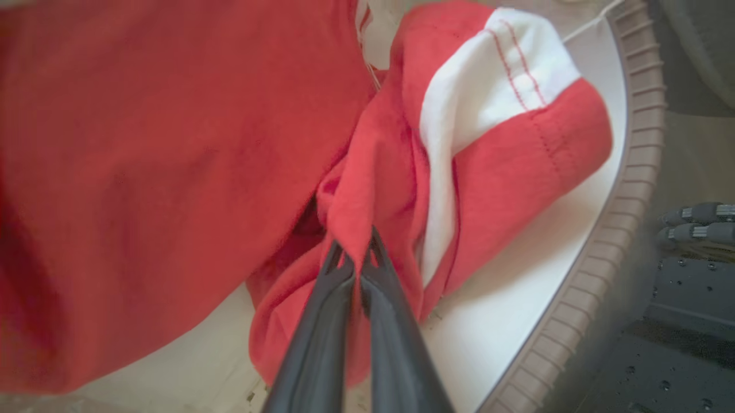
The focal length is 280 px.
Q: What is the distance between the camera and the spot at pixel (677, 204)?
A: 13.9 in.
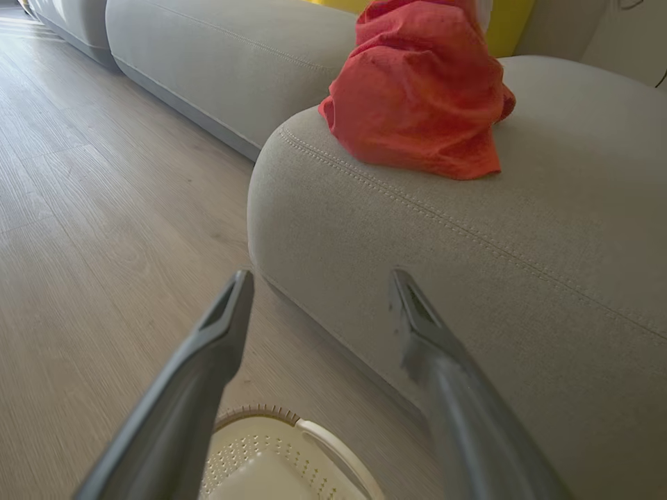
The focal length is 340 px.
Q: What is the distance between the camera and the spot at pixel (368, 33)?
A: 14.7 in.
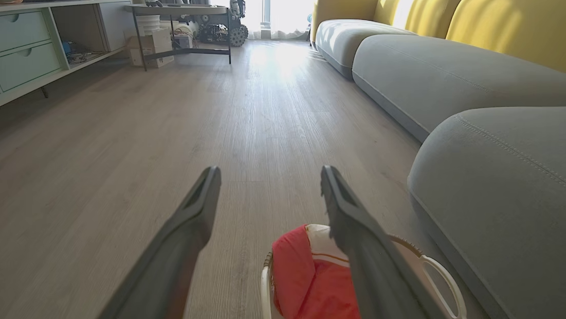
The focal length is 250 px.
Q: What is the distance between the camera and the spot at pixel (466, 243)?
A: 20.0 in.
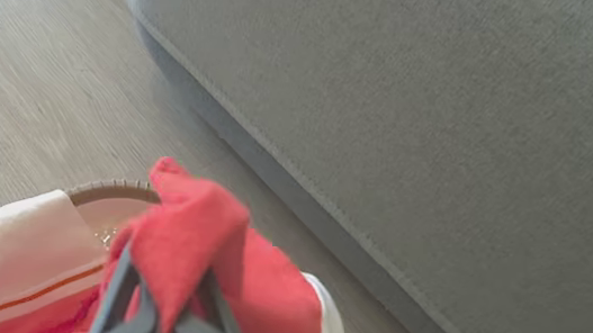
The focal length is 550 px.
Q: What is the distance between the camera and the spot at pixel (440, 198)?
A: 14.8 in.
